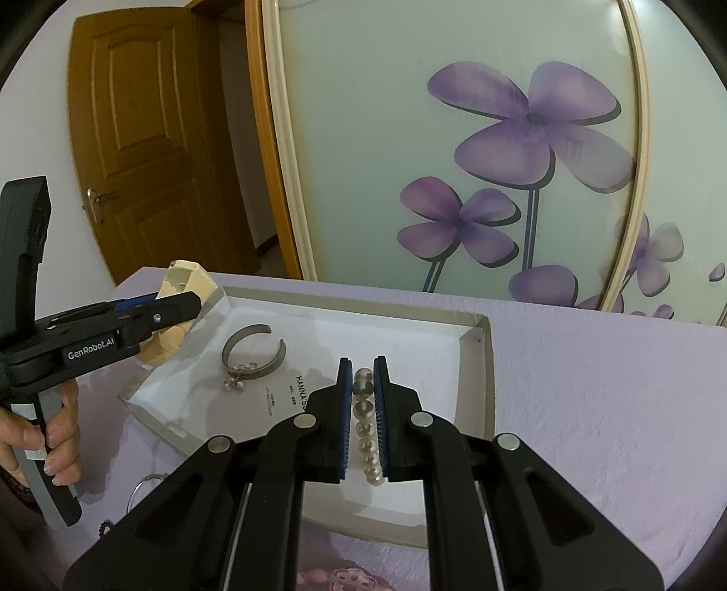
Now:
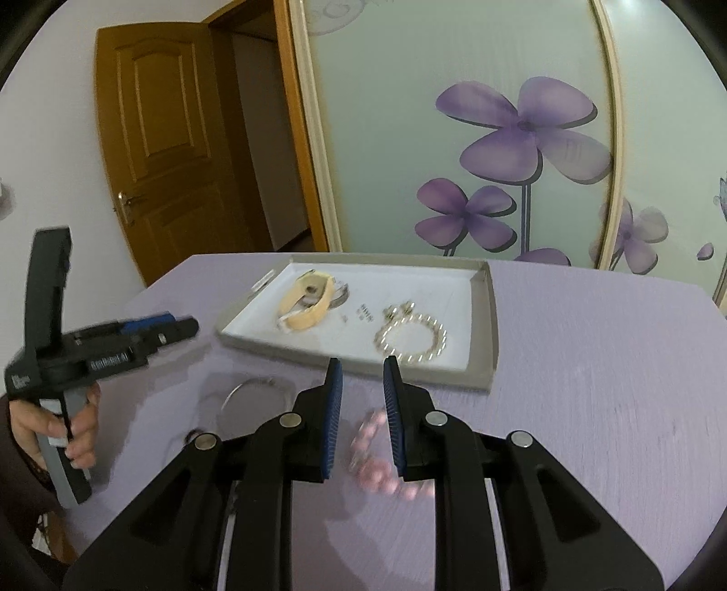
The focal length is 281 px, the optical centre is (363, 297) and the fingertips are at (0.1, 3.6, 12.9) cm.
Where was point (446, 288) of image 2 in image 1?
[429, 348]
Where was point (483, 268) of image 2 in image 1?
[480, 324]
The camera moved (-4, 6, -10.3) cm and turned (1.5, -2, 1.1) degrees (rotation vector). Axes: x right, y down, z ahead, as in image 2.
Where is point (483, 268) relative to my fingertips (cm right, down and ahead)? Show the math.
Match in image 1: (480, 324)
Lens distortion: small
Without the rotation = (480, 324) rotated by (-1.5, 2, -1.1) degrees = (493, 330)
Shift in y = 330 - 268 = 62 px
Pixels from centre = 330 - 297 = 33 px
Depth = (focal length * move down - pixels from centre * move ahead) / shift = (281 * 6 - 33 * (-10.3)) / 62 = (1686 - (-339.9)) / 62 = 2025.9 / 62 = 32.7 cm
Right of the camera ~ 15.0 cm
Down from the camera ~ -3.6 cm
From the fingertips = (right, down, depth) - fingertips = (15.0, -3.6, 32.7) - (0.1, 3.6, 12.9) = (14.9, -7.2, 19.8) cm
If I closed now, would that point be between the fingertips? no
